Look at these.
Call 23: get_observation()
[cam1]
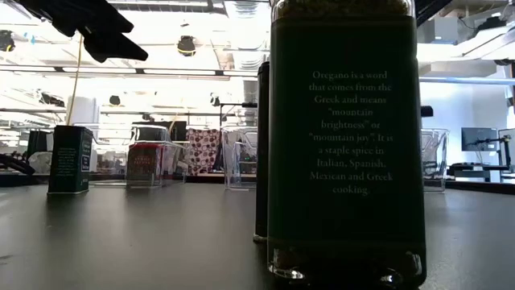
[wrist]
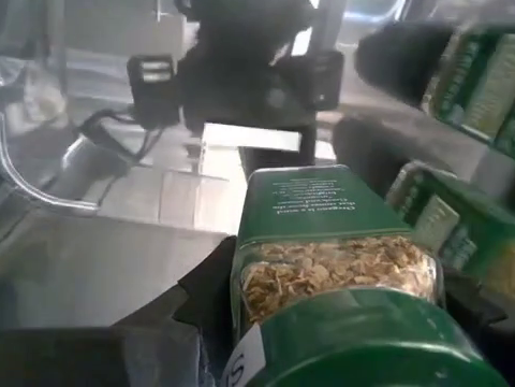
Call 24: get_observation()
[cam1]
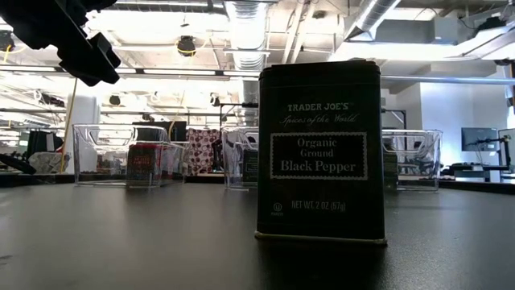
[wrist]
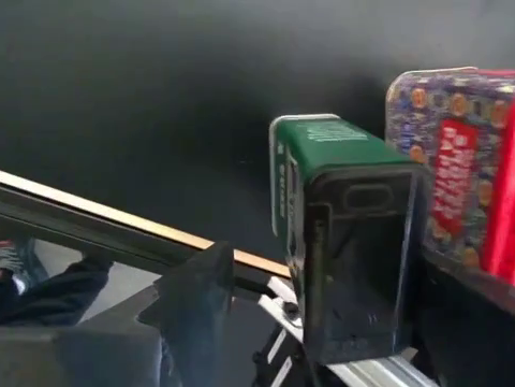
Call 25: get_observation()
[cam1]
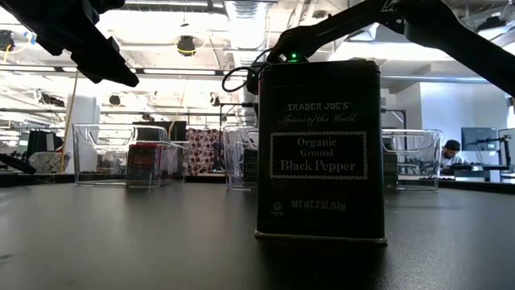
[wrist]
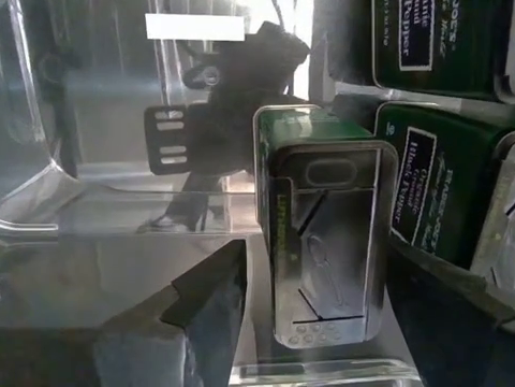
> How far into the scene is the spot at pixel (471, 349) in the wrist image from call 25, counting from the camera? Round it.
roughly 0.06 m
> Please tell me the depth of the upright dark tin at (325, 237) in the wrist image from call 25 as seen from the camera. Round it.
roughly 0.09 m
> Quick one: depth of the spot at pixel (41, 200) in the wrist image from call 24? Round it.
roughly 0.16 m
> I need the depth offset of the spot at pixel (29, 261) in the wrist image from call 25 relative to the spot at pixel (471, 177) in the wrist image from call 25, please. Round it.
roughly 0.08 m
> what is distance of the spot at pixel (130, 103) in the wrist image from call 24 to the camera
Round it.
roughly 0.15 m
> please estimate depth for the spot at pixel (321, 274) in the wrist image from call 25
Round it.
roughly 0.09 m
